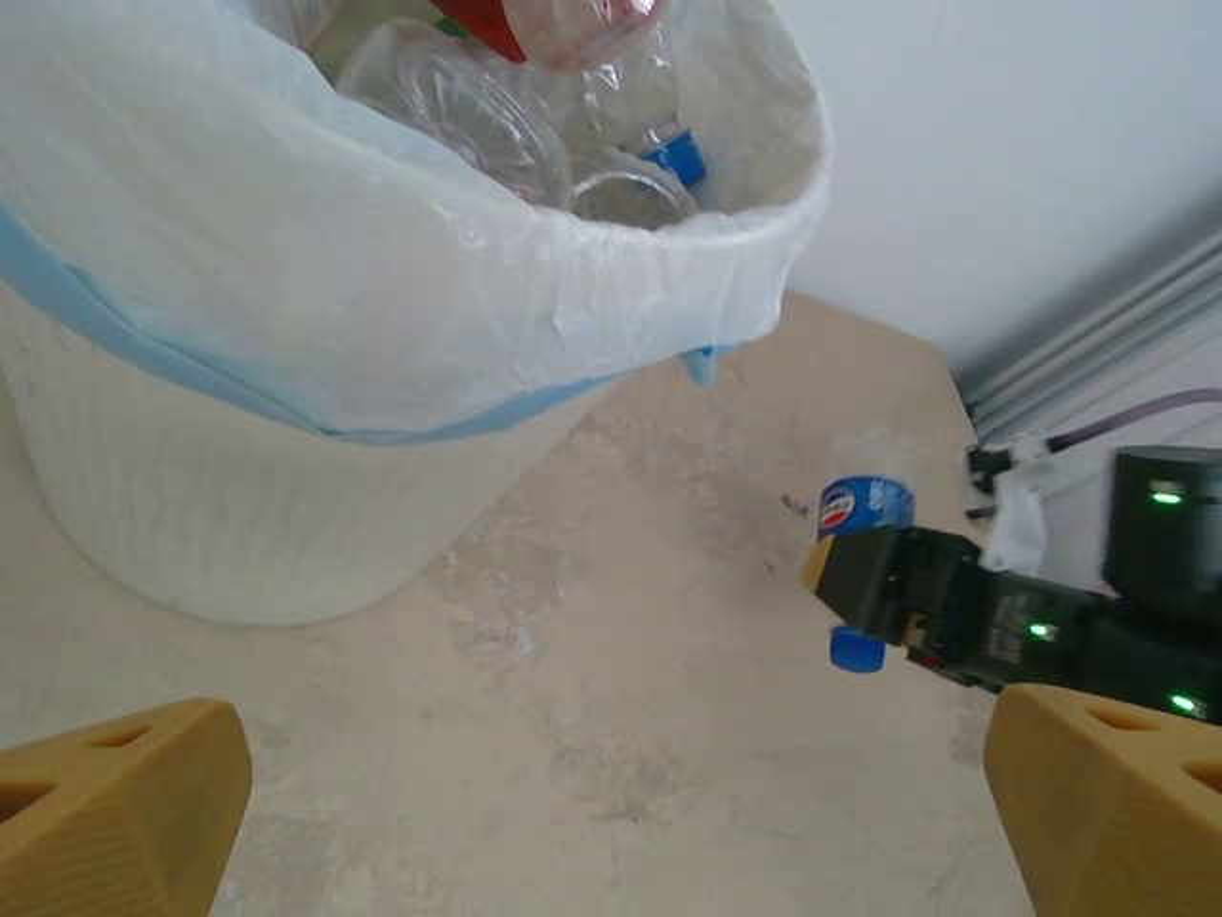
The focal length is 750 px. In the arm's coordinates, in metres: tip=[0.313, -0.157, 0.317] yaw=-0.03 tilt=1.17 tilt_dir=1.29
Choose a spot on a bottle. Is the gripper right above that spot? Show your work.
Bottle: pixel (413, 75)
Spot straight below the gripper: below the picture
Gap right in the picture ≈ -0.046 m
Gap up in the picture ≈ 0.142 m
Picture right, in the arm's axes = (cos(yaw), sin(yaw)) = (cos(-0.03), sin(-0.03)) = (1.000, -0.030)
Picture up, in the arm's axes = (-sin(yaw), cos(yaw)) = (0.030, 1.000)
Move = gap right × picture right + gap up × picture up = -0.046 × (1.000, -0.030) + 0.142 × (0.030, 1.000) = (-0.042, 0.143) m
New position = tip + move = (0.313, -0.157) + (-0.042, 0.143) = (0.271, -0.014) m
Distance to move = √((-0.042)² + 0.143²) = 0.149 m
Lined up (within 0.02 m)? 0.149 ≥ 0.02, so no
